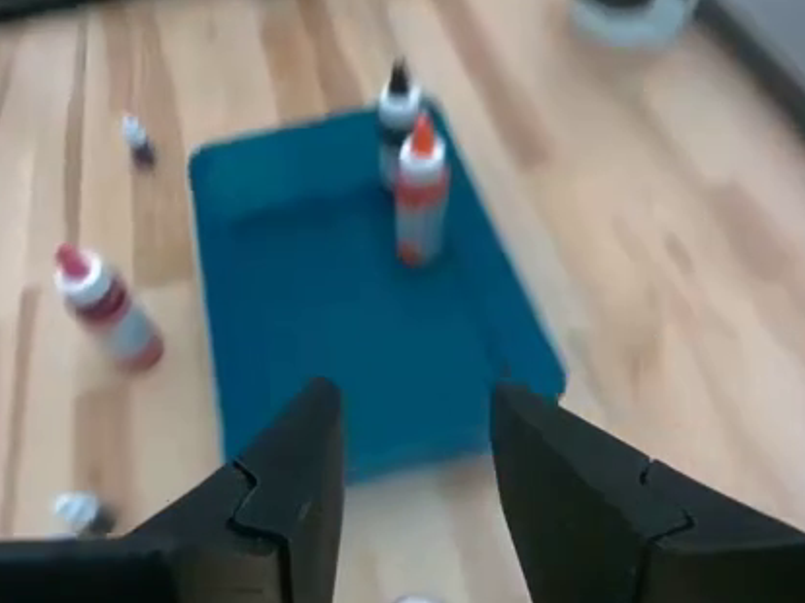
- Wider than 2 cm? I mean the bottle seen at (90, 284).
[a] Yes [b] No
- a
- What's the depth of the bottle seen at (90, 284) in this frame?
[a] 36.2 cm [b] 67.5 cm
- a
